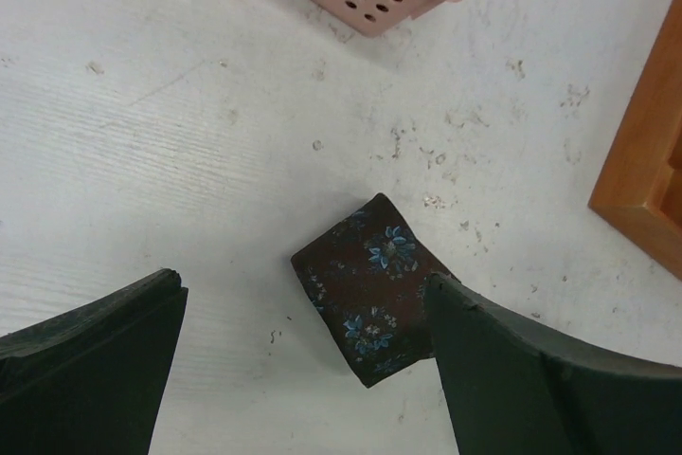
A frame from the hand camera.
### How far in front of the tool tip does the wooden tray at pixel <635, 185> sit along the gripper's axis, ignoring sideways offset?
166 mm

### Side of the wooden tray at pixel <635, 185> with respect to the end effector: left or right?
right

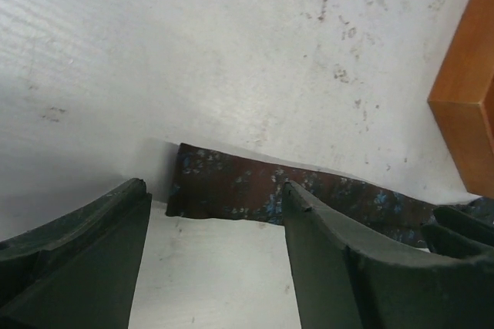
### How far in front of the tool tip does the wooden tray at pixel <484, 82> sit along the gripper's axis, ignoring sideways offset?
176 mm

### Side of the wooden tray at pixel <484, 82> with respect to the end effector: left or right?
right

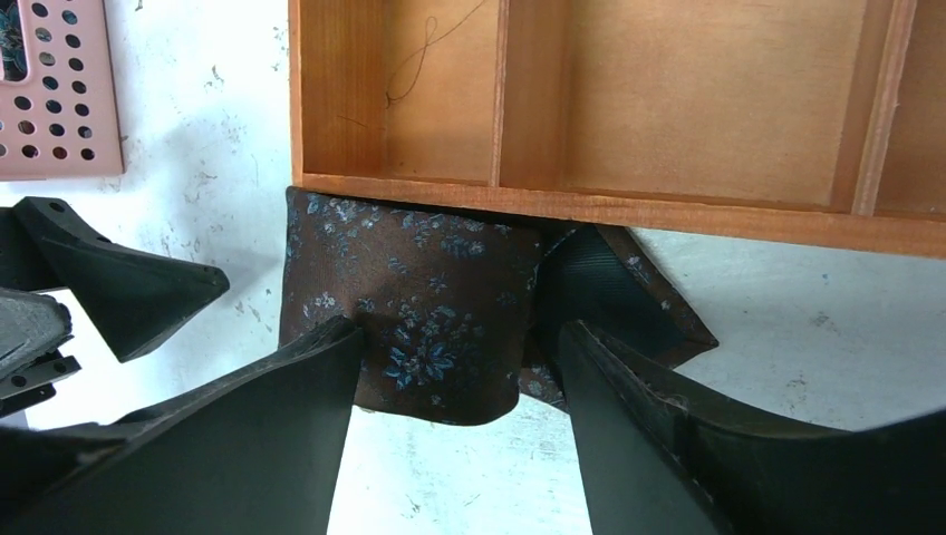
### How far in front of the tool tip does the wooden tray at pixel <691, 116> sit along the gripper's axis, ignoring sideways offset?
47 mm

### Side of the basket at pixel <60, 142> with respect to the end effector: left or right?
left

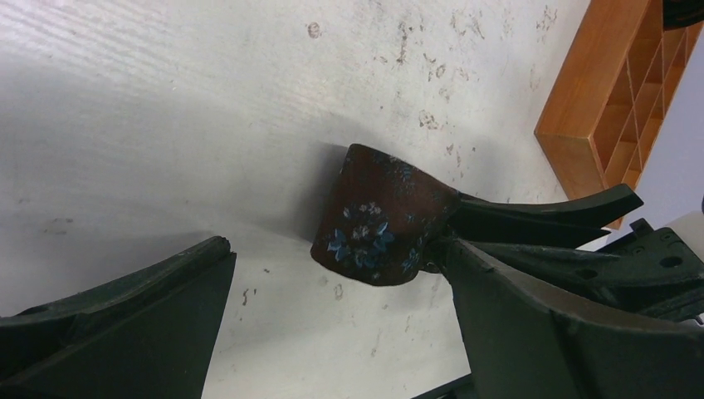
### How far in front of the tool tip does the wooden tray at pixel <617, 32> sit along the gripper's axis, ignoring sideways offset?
249 mm

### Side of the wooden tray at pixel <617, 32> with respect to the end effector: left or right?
right

